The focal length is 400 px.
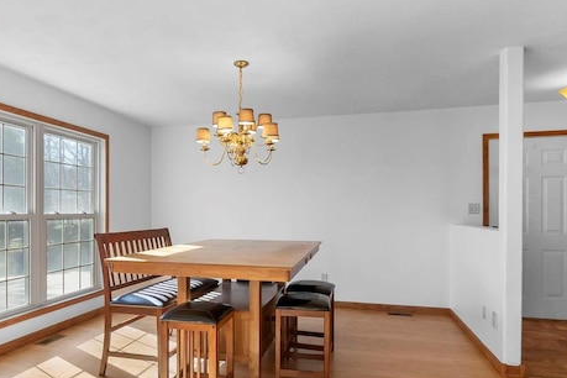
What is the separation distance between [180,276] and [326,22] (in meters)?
1.78

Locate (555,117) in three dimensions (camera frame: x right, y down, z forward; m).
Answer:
(2.90, -0.75, 4.47)

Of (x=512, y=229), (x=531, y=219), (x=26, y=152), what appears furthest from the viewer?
(x=531, y=219)

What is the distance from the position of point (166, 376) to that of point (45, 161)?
2.57 meters

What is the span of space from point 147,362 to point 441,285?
3.31 m

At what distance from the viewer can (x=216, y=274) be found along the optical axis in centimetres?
223

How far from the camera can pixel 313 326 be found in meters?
3.89

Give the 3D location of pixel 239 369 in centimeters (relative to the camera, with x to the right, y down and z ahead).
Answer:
(-34, 137, 292)

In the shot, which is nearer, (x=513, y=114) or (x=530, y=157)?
(x=513, y=114)

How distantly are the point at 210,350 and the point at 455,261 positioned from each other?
314 centimetres

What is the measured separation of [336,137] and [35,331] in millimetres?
3793

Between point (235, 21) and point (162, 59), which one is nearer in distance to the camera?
point (235, 21)

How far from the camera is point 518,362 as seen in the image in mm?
2871

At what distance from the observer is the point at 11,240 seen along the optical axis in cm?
334

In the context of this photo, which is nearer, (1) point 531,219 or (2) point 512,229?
(2) point 512,229

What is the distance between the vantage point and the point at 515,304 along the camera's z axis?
115 inches

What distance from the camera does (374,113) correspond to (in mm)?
4831

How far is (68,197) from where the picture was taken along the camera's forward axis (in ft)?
13.2

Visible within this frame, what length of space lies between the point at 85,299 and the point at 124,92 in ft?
7.27

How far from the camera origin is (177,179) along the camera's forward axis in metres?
5.36

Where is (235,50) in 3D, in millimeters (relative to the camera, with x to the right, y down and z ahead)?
(-356, -1002, 2907)

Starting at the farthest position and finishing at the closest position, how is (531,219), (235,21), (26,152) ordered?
1. (531,219)
2. (26,152)
3. (235,21)

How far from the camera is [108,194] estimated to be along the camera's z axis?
448 centimetres
